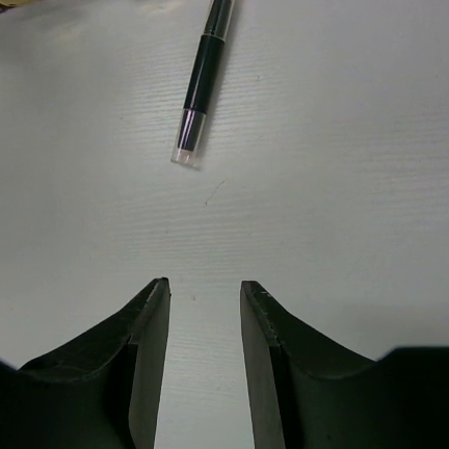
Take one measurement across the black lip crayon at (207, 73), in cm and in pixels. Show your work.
Real size ≈ 1.6 cm
Edge pixels: (192, 70), (217, 75)
Size in pixels = √((217 - 192)² + (75 - 70)²) = 25 px
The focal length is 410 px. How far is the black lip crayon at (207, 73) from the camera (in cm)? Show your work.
Distance = focal length · real size / size in pixels = 410 · 1.6 / 25 = 26.2 cm
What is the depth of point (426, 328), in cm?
25.0
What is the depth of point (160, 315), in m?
0.142
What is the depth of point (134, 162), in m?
0.301
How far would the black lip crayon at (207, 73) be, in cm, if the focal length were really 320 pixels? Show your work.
Distance = focal length · real size / size in pixels = 320 · 1.6 / 25 = 20.5 cm
